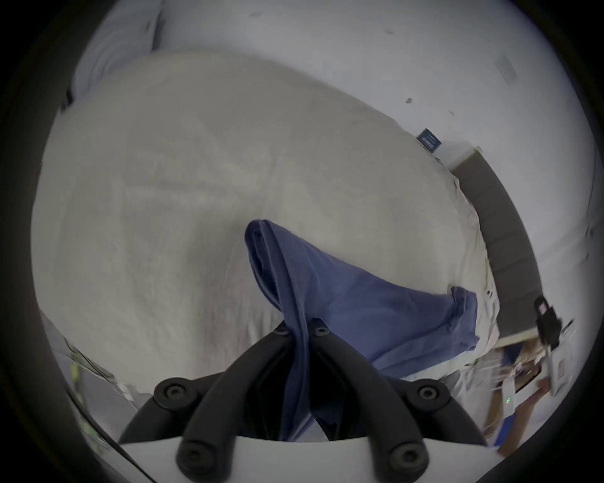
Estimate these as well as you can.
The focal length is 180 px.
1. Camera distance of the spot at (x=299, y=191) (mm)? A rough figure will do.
275 mm
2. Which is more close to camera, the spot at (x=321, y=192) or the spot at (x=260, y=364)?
the spot at (x=260, y=364)
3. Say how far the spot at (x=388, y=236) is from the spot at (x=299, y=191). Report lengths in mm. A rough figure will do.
192 mm
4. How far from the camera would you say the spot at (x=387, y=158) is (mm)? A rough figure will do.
470 mm
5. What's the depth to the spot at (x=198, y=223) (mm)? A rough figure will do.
195 mm
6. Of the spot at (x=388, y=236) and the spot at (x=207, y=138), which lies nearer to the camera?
the spot at (x=207, y=138)
